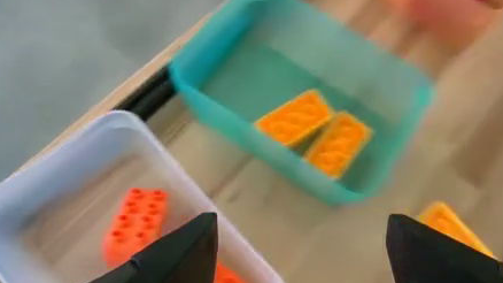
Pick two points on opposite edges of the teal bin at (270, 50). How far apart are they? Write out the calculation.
Real span ≈ 13.3 cm
Edges: (257, 156), (336, 23)
Span in the image = √((336 - 257)² + (156 - 23)²) = 155 px
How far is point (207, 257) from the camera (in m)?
0.091
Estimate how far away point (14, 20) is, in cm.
133.3
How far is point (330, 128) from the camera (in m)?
0.325
